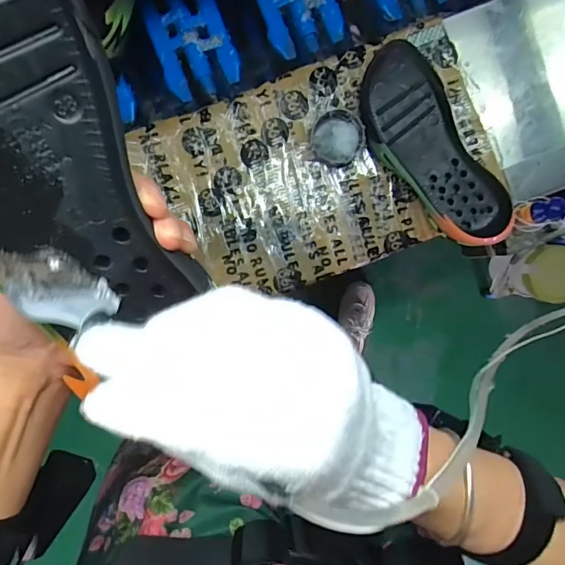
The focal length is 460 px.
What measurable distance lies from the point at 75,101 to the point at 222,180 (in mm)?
360

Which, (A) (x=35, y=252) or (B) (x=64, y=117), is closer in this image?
(B) (x=64, y=117)

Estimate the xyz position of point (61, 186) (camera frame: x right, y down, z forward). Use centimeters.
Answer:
(-10.2, -4.4, 21.2)

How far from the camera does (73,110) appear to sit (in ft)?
0.648

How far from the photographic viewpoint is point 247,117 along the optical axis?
0.546m

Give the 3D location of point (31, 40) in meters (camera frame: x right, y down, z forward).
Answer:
(-0.099, -0.095, 0.181)

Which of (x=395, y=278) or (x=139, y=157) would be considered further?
(x=395, y=278)

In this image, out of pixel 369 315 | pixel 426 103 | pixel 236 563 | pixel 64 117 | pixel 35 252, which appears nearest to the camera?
pixel 64 117

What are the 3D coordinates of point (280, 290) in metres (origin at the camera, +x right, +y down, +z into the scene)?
(-0.002, 0.010, 0.562)

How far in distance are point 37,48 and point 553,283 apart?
2.116 ft

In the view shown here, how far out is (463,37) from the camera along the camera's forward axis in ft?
1.813

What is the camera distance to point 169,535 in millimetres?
317

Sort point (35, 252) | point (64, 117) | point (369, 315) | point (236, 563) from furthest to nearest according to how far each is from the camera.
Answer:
point (369, 315) > point (236, 563) > point (35, 252) > point (64, 117)

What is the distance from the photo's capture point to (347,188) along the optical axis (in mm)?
559

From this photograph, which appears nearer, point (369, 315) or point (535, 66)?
point (535, 66)

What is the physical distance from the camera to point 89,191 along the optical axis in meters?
0.214

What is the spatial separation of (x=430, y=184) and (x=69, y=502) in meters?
0.475

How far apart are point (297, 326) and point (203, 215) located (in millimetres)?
391

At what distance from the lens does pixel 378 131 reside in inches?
20.64

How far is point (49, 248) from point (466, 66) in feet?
1.736

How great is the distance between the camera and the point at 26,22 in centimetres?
17.7

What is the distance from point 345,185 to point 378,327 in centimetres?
81.6

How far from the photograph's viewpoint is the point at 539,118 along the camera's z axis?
57.4 cm
